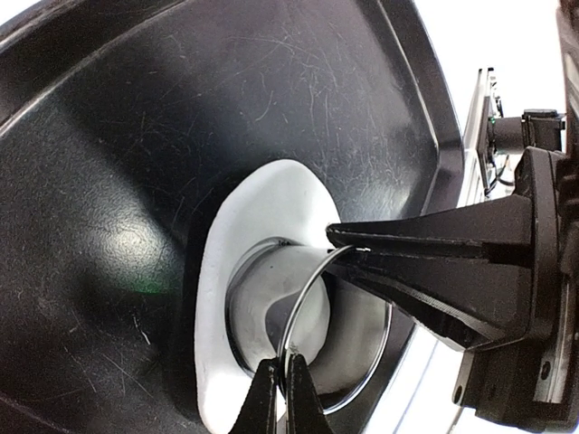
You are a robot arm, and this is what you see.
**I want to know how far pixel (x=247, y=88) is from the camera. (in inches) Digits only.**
4.4

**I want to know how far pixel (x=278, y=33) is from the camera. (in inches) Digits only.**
4.7

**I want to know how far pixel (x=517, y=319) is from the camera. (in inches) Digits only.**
2.5

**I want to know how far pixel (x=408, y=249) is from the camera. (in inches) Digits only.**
3.9

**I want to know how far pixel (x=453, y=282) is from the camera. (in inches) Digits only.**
3.2

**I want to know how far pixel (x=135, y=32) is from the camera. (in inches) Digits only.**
3.1

